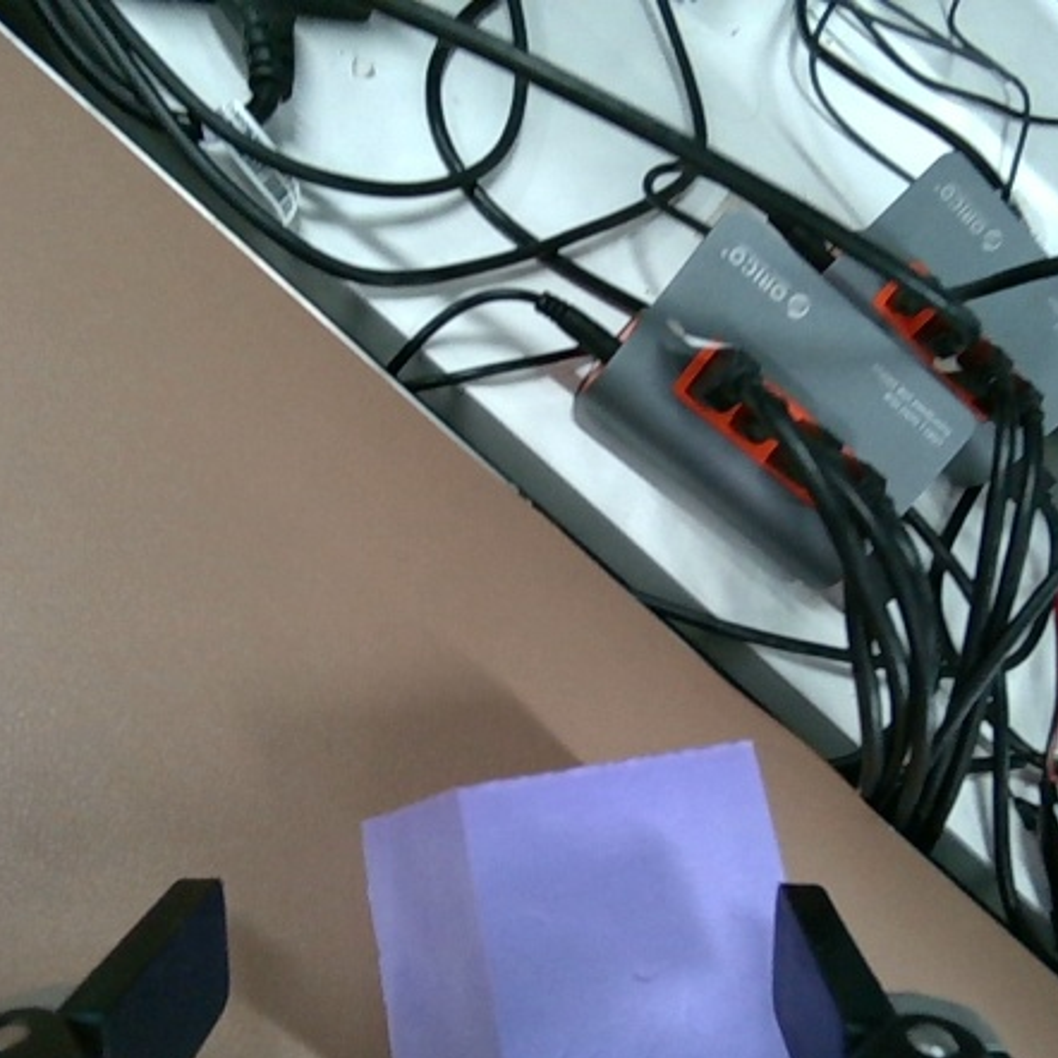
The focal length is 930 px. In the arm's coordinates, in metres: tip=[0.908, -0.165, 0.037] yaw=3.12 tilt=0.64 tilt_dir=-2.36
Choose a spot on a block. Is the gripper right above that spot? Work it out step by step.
Block: pixel (599, 937)
Where the gripper would land: (499, 935)
Error right in the picture ≈ 0.008 m
Error up in the picture ≈ -0.001 m
Picture right, in the arm's axes = (cos(yaw), sin(yaw)) = (cos(3.12), sin(3.12)) = (-1.000, 0.022)
Picture up, in the arm's axes = (-sin(yaw), cos(yaw)) = (-0.022, -1.000)
Move = error right · picture right + error up · picture up = 0.008 · (-1.000, 0.022) + (-0.001) · (-0.022, -1.000) = (-0.008, 0.001) m
New position = tip + move = (0.908, -0.165) + (-0.008, 0.001) = (0.900, -0.164) m
Distance to move = √((-0.008)² + 0.001²) = 0.008 m
Lined up (within 0.02 m)? 0.008 < 0.02, so yes
